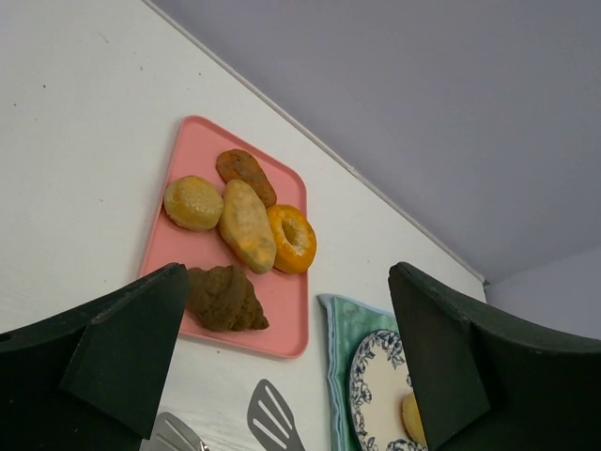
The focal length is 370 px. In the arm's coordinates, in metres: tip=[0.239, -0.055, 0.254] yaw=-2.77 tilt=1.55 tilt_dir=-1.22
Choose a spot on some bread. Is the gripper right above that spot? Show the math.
Bread: pixel (192, 202)
Where the gripper would land: (101, 389)
Gap right in the image ≈ 0.024 m
Gap up in the image ≈ 0.188 m
Image right, in the arm's axes = (cos(yaw), sin(yaw)) = (cos(-2.77), sin(-2.77)) = (-0.932, -0.363)
Image up, in the arm's axes = (-sin(yaw), cos(yaw)) = (0.363, -0.932)
Move = gap right × image right + gap up × image up = 0.024 × (-0.932, -0.363) + 0.188 × (0.363, -0.932) = (0.046, -0.184) m
Goal = tip + move = (0.239, -0.055) + (0.046, -0.184) = (0.285, -0.239) m
Distance to move = √(0.046² + (-0.184)²) = 0.190 m
Lined up (within 0.02 m)? 0.190 ≥ 0.02, so no
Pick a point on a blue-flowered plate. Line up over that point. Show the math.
Blue-flowered plate: pixel (378, 381)
Where the gripper would land: (101, 389)
Gap right in the image ≈ 0.352 m
Gap up in the image ≈ 0.067 m
Image right, in the arm's axes = (cos(yaw), sin(yaw)) = (cos(-2.77), sin(-2.77)) = (-0.932, -0.363)
Image up, in the arm's axes = (-sin(yaw), cos(yaw)) = (0.363, -0.932)
Move = gap right × image right + gap up × image up = 0.352 × (-0.932, -0.363) + 0.067 × (0.363, -0.932) = (-0.304, -0.190) m
Goal = tip + move = (0.239, -0.055) + (-0.304, -0.190) = (-0.065, -0.245) m
Distance to move = √((-0.304)² + (-0.190)²) = 0.358 m
Lined up already (within 0.02 m)? 0.358 ≥ 0.02, so no
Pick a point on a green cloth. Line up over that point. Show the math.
Green cloth: pixel (351, 318)
Where the gripper would land: (101, 389)
Gap right in the image ≈ 0.293 m
Gap up in the image ≈ 0.139 m
Image right, in the arm's axes = (cos(yaw), sin(yaw)) = (cos(-2.77), sin(-2.77)) = (-0.932, -0.363)
Image up, in the arm's axes = (-sin(yaw), cos(yaw)) = (0.363, -0.932)
Move = gap right × image right + gap up × image up = 0.293 × (-0.932, -0.363) + 0.139 × (0.363, -0.932) = (-0.223, -0.236) m
Goal = tip + move = (0.239, -0.055) + (-0.223, -0.236) = (0.016, -0.291) m
Distance to move = √((-0.223)² + (-0.236)²) = 0.325 m
Lined up already (within 0.02 m)? 0.325 ≥ 0.02, so no
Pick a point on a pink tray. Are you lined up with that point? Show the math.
Pink tray: pixel (283, 293)
Where the gripper would land: (101, 389)
Gap right in the image ≈ 0.180 m
Gap up in the image ≈ 0.147 m
Image right, in the arm's axes = (cos(yaw), sin(yaw)) = (cos(-2.77), sin(-2.77)) = (-0.932, -0.363)
Image up, in the arm's axes = (-sin(yaw), cos(yaw)) = (0.363, -0.932)
Move = gap right × image right + gap up × image up = 0.180 × (-0.932, -0.363) + 0.147 × (0.363, -0.932) = (-0.114, -0.202) m
Goal = tip + move = (0.239, -0.055) + (-0.114, -0.202) = (0.125, -0.257) m
Distance to move = √((-0.114)² + (-0.202)²) = 0.232 m
Lined up (within 0.02 m)? 0.232 ≥ 0.02, so no
